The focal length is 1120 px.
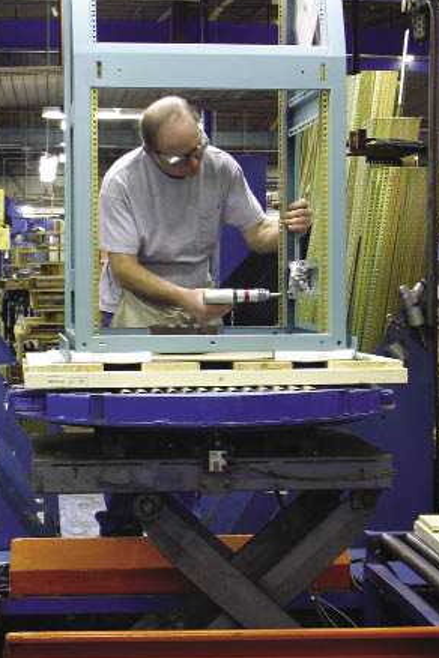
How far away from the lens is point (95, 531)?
5.26 metres

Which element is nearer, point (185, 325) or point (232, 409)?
point (232, 409)

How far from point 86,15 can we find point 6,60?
634 inches

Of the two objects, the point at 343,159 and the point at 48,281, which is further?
the point at 48,281

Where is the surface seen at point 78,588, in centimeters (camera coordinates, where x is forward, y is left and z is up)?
(402, 51, -93)

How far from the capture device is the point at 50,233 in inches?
629

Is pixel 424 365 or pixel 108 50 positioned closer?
pixel 108 50

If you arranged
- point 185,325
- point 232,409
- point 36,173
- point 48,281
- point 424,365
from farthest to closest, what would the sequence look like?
1. point 36,173
2. point 48,281
3. point 424,365
4. point 185,325
5. point 232,409

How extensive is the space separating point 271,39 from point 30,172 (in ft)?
41.1

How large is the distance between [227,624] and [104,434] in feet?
2.52

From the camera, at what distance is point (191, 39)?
50.6ft

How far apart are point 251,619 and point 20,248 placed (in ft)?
51.8

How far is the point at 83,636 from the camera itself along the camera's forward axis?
11.3ft

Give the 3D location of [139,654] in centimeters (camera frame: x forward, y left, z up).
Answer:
(348, 25, -101)

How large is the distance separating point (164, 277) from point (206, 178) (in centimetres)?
44

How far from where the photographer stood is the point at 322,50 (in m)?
3.74

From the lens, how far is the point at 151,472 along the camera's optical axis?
3448 mm

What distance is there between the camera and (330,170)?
3.81 m

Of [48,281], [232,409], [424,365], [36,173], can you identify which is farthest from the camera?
[36,173]

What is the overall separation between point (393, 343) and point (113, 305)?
1.60 metres

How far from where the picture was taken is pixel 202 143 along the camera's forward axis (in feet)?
14.3

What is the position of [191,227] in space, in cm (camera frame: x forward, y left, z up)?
(454, 11, 41)

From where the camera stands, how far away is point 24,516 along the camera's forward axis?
562cm
